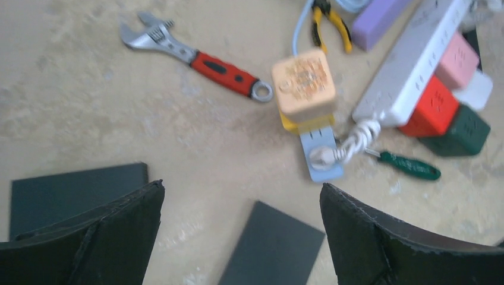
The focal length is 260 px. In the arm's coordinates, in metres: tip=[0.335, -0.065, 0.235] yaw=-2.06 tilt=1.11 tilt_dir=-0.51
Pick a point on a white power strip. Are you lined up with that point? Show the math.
White power strip: pixel (394, 91)
Spot straight below the gripper: (241, 203)
Error right in the picture ≈ 0.200 m
Error up in the picture ≈ 0.142 m
Picture right, in the arm's axes = (cos(yaw), sin(yaw)) = (cos(-2.06), sin(-2.06)) = (-0.470, -0.883)
Picture up, in the arm's axes = (-sin(yaw), cos(yaw)) = (0.883, -0.470)
Move = error right · picture right + error up · picture up = 0.200 · (-0.470, -0.883) + 0.142 · (0.883, -0.470) = (0.031, -0.243) m
New position = tip + move = (0.335, -0.065) + (0.031, -0.243) = (0.366, -0.308) m
Length of the move = √(0.031² + (-0.243)²) = 0.245 m
Lined up (within 0.02 m)? 0.245 ≥ 0.02, so no
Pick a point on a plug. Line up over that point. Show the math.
Plug: pixel (436, 107)
Spot straight below the gripper: (241, 203)
Error right in the picture ≈ 0.259 m
Error up in the picture ≈ 0.123 m
Picture right, in the arm's axes = (cos(yaw), sin(yaw)) = (cos(-2.06), sin(-2.06)) = (-0.470, -0.883)
Picture up, in the arm's axes = (-sin(yaw), cos(yaw)) = (0.883, -0.470)
Move = error right · picture right + error up · picture up = 0.259 · (-0.470, -0.883) + 0.123 · (0.883, -0.470) = (-0.013, -0.287) m
New position = tip + move = (0.335, -0.065) + (-0.013, -0.287) = (0.322, -0.352) m
Length of the move = √((-0.013)² + (-0.287)²) = 0.287 m
Already lined up (within 0.02 m)? 0.287 ≥ 0.02, so no
